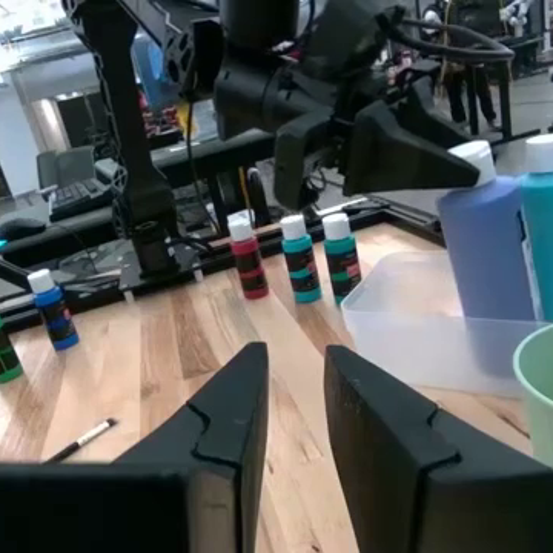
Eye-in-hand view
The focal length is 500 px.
- fingertips → the white cap at pixel <549, 146>: 29.1cm
